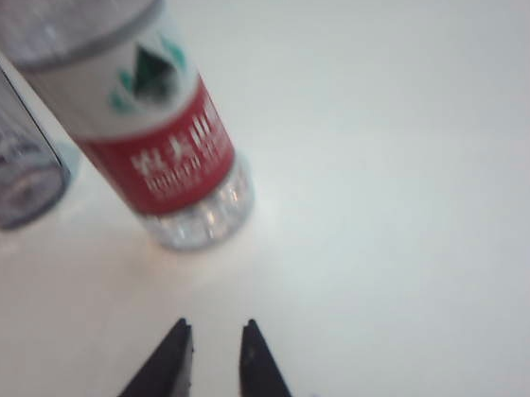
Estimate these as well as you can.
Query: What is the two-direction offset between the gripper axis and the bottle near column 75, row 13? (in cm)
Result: 5.1 cm left, 5.2 cm up
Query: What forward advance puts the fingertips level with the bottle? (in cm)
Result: about 8.1 cm
